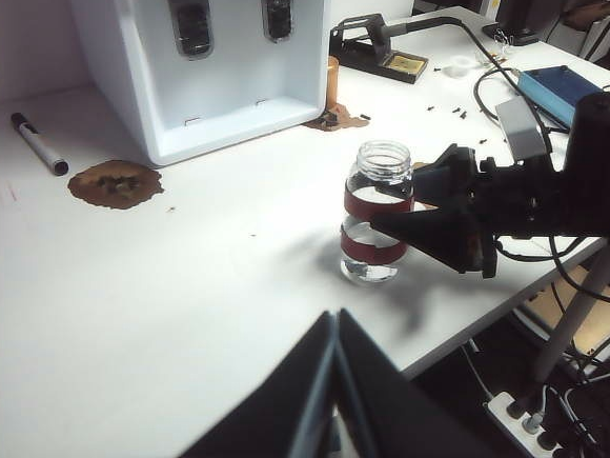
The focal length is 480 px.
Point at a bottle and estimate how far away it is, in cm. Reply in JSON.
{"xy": [379, 186], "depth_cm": 39.5}
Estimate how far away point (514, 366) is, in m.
1.187
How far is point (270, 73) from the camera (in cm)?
64.6
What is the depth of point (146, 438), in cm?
35.3
